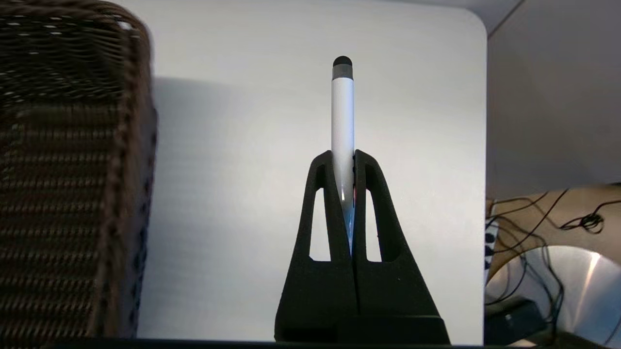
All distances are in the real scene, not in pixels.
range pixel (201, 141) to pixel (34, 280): 18 cm
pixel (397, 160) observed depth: 31 cm
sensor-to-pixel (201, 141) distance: 31 cm
